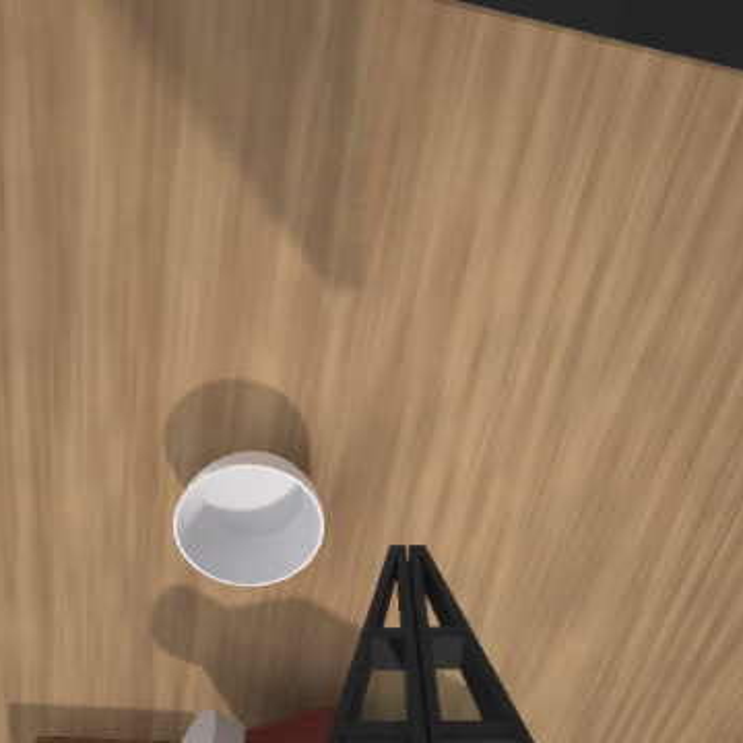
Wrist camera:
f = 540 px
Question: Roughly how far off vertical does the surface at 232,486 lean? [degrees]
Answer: 90

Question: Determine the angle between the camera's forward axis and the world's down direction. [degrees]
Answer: 23

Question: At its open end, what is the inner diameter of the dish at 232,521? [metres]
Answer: 0.048

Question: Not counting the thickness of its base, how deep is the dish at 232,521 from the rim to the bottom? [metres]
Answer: 0.018

